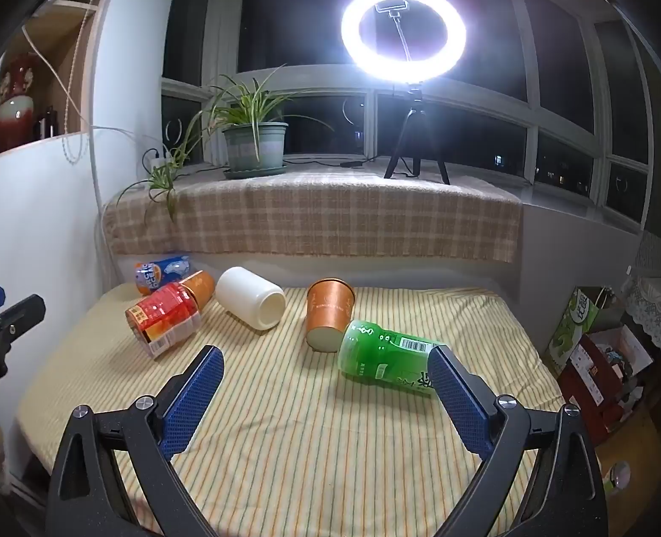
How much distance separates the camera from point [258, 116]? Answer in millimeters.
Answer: roughly 458 mm
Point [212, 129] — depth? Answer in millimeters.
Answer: roughly 442 mm
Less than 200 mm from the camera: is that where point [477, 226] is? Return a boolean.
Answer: false
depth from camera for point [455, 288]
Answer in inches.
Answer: roughly 18 in
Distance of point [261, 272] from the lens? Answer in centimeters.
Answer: roughly 50 cm
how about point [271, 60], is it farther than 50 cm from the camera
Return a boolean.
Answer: true
